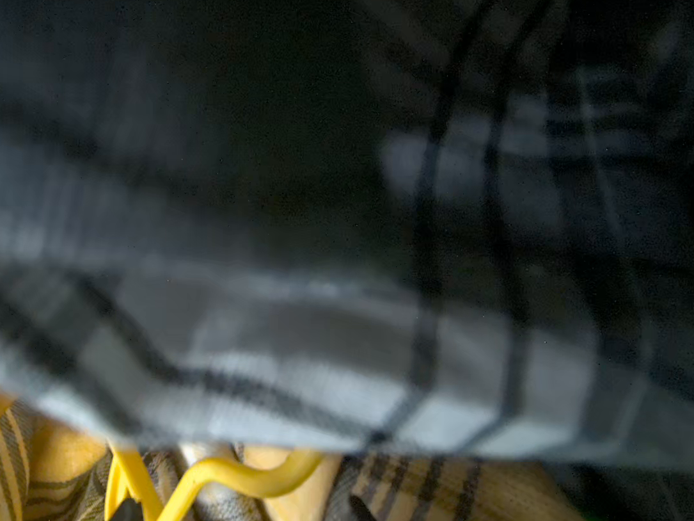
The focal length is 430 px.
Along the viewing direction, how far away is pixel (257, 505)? Approx. 0.135 m.
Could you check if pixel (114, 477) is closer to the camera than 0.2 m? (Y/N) Y.
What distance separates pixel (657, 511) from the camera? Approx. 0.113 m.
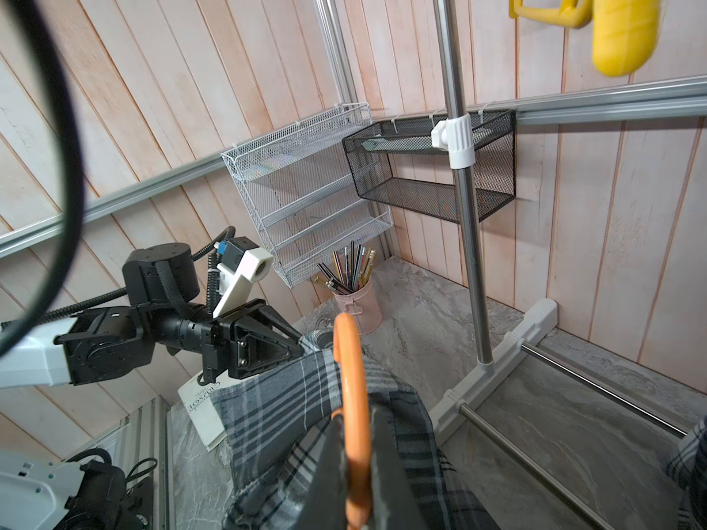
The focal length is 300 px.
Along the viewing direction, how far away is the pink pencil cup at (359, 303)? Approx. 0.673 m.
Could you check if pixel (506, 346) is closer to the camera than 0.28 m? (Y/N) N.
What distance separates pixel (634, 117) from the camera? Approx. 0.333 m.
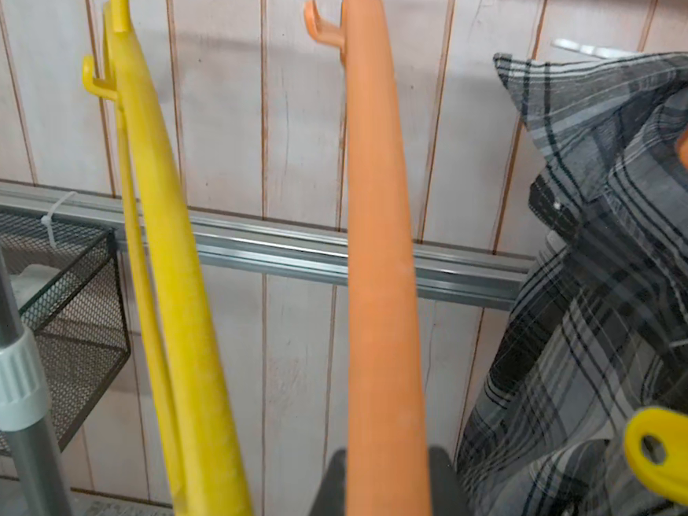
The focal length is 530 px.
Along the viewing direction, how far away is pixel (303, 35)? Approx. 0.400 m.
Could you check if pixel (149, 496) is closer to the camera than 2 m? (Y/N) Y.
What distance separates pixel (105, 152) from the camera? Approx. 0.498 m.
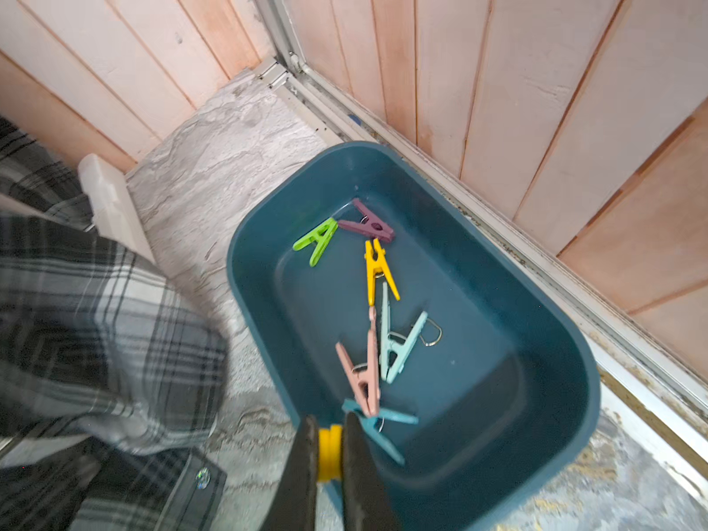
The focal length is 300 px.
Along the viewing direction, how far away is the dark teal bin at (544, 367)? Approx. 0.211 m.
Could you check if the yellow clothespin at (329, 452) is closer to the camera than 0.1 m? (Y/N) Y.
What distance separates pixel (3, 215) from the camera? Approx. 0.204 m.
